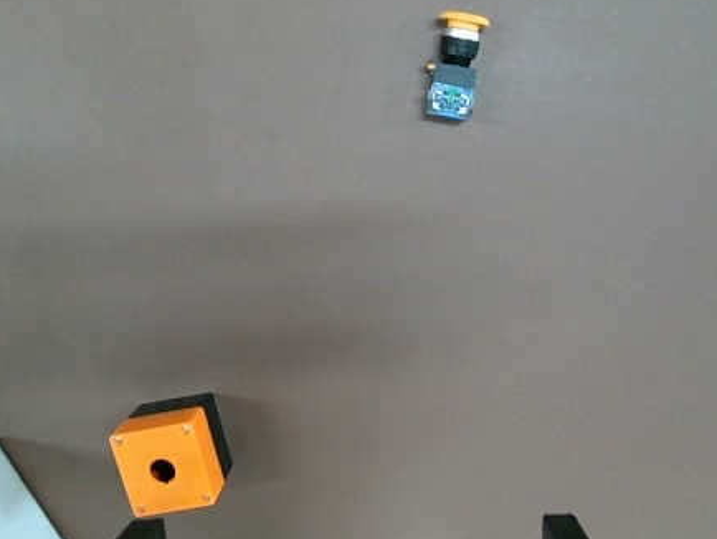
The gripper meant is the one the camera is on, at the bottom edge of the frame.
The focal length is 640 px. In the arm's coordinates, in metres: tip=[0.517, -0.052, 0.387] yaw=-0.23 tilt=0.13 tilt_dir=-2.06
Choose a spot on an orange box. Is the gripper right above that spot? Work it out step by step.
Orange box: pixel (170, 448)
Going straight down, the gripper lands at: (394, 256)
Error right in the image ≈ -0.184 m
Error up in the image ≈ -0.148 m
Image right, in the arm's axes = (cos(yaw), sin(yaw)) = (cos(-0.23), sin(-0.23)) = (0.974, -0.228)
Image up, in the arm's axes = (-sin(yaw), cos(yaw)) = (0.228, 0.974)
Move = error right × image right + error up × image up = -0.184 × (0.974, -0.228) + (-0.148) × (0.228, 0.974) = (-0.213, -0.102) m
Target = tip + move = (0.517, -0.052) + (-0.213, -0.102) = (0.304, -0.154) m
Distance to move = √((-0.213)² + (-0.102)²) = 0.236 m
Lined up (within 0.02 m)? 0.236 ≥ 0.02, so no
